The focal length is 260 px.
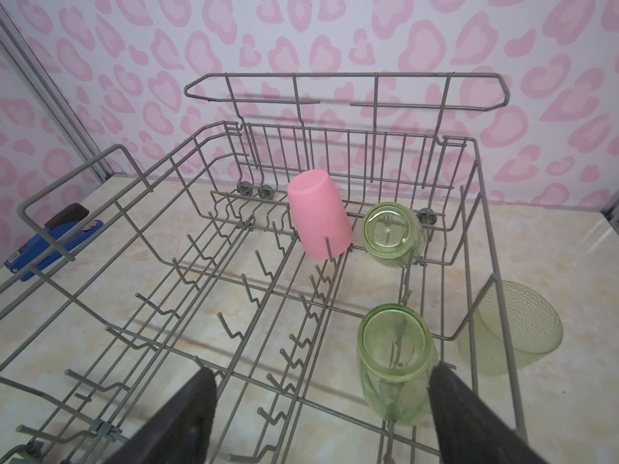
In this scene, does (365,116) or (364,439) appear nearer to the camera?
(364,439)

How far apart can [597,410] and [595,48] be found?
44.3 cm

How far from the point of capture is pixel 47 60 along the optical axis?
0.576m

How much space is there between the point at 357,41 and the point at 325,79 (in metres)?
0.076

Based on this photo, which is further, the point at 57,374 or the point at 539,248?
the point at 539,248

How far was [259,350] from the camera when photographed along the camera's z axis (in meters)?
0.359

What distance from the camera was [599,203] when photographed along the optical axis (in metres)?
0.485

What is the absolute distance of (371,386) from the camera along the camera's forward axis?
0.734ft

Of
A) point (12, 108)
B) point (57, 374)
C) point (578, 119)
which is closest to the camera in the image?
point (57, 374)

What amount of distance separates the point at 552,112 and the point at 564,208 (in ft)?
0.684

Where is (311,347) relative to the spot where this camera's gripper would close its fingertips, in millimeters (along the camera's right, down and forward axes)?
(0, 90, 242)

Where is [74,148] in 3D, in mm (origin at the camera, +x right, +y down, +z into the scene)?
(-600, -200, 691)

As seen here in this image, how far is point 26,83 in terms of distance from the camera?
1.920 feet

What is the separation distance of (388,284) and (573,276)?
28.4 centimetres

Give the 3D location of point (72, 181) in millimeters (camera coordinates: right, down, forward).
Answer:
(-614, -123, 701)

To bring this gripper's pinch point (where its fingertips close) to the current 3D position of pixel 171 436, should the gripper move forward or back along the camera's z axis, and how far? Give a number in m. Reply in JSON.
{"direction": "back", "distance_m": 0.025}

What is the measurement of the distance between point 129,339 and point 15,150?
524 millimetres

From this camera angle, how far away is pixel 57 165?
2.175 feet

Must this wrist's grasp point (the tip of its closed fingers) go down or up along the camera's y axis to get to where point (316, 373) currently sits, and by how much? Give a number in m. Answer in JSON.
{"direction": "down", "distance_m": 0.118}

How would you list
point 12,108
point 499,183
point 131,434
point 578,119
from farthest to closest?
point 12,108
point 499,183
point 578,119
point 131,434

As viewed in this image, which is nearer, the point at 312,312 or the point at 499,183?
the point at 312,312

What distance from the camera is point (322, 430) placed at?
291mm

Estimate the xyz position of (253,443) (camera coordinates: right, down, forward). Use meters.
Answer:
(-0.062, 0.221, 0.290)

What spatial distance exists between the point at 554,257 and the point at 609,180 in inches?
7.97

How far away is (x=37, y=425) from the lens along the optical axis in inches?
12.98

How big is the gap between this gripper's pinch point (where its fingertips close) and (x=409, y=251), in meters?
0.229

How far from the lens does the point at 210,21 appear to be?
456 mm
